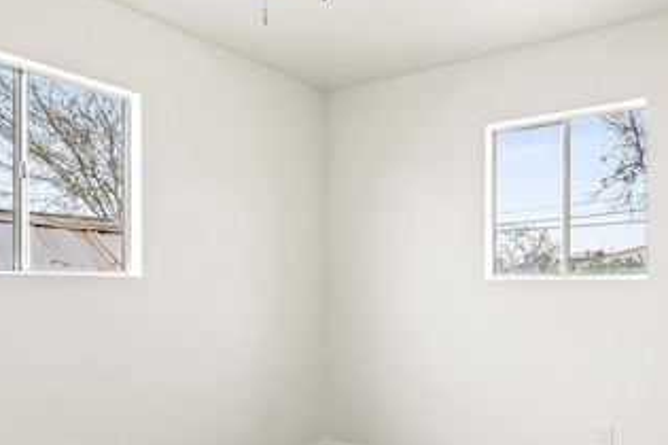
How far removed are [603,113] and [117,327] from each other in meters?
2.71

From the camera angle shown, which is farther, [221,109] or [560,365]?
[221,109]

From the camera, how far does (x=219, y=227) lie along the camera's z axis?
141 inches

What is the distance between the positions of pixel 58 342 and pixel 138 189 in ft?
2.72

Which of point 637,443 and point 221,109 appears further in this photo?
point 221,109

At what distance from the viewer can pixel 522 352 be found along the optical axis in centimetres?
315

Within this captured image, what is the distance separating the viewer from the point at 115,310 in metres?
3.09

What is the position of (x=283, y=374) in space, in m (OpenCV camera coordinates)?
(-0.30, 0.99, 3.86)

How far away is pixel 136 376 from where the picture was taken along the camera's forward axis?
313 cm

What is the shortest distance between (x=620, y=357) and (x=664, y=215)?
0.76 metres

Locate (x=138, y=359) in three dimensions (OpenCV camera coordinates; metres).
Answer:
(-0.94, 0.70, 3.15)

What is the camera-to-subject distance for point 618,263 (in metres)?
2.92

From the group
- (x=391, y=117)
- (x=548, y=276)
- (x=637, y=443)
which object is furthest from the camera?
(x=391, y=117)

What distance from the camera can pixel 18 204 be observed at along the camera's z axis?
9.64ft

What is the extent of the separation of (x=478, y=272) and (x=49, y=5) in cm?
242

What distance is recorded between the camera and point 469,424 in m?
3.35

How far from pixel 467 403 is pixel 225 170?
1.97 m

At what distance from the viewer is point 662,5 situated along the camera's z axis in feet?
8.88

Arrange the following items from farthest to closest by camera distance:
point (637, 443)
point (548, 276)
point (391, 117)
point (391, 117) → point (548, 276) → point (637, 443)

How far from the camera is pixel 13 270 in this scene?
286 cm

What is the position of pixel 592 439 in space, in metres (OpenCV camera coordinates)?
(1.36, 1.15, 2.81)

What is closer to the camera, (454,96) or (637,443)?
(637,443)

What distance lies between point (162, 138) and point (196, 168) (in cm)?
23
